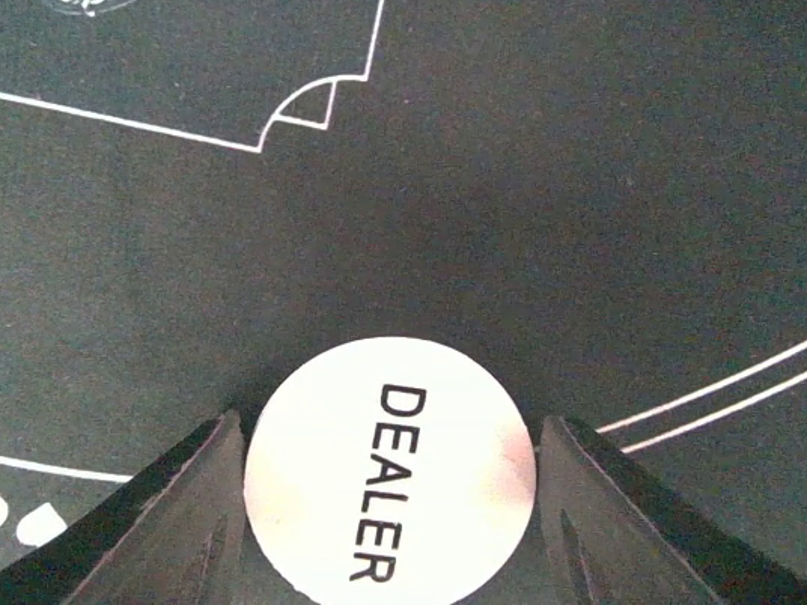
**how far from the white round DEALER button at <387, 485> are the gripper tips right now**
~5 mm

